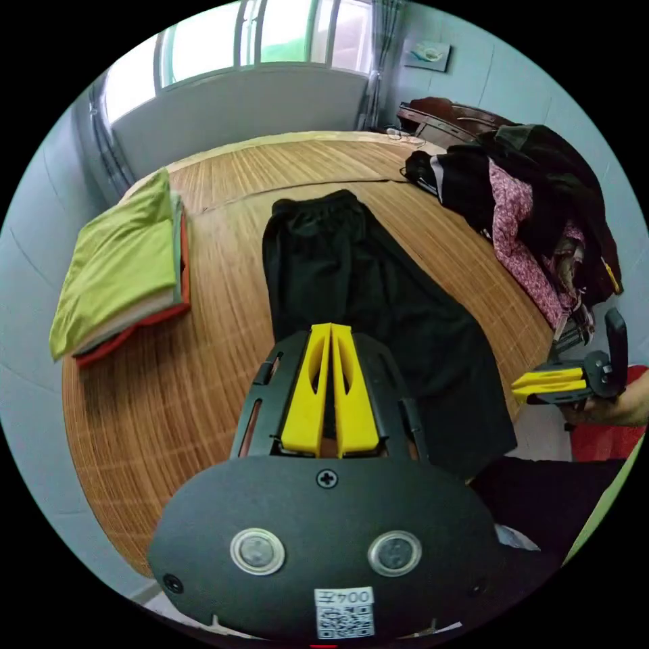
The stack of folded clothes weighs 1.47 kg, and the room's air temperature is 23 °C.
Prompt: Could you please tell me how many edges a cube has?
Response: 12 edges

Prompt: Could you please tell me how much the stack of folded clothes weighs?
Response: 1.47 kg

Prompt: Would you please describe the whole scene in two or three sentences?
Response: This is a fisheye view of a room with pale blue walls, a window and curtains, where a black garment is spread on a brown slatted surface. A neat stack of folded clothes with a green one on top sits to the left, and a jumbled pile of dark and pink patterned clothes lies to the right. A dark gripper with yellow fingers fills the foreground, and a hand holds a second similar gripper at the right edge.

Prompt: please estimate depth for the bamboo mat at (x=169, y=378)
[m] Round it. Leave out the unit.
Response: 0.22

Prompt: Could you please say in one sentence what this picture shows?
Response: A gripper with yellow fingers is held over a black garment laid on a wooden-looking slatted surface, with folded clothes on the left and a heap of clothes on the right.

